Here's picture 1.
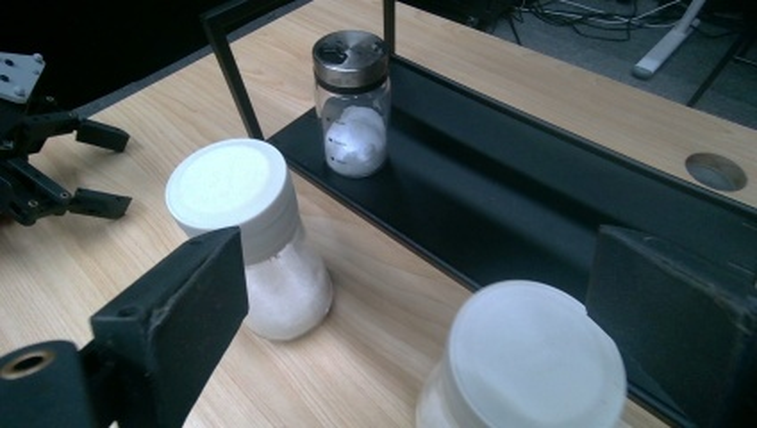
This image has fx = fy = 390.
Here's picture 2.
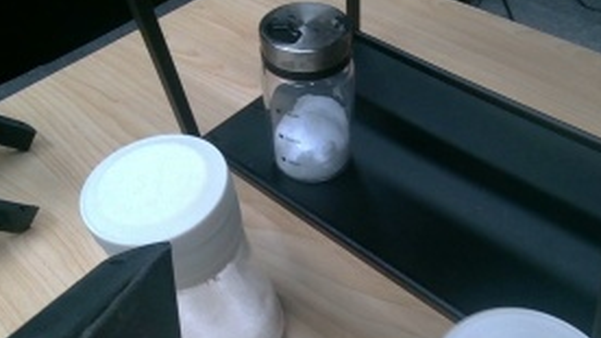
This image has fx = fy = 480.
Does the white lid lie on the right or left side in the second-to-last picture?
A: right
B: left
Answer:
B: left
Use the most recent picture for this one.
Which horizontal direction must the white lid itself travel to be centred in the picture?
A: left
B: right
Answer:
B: right
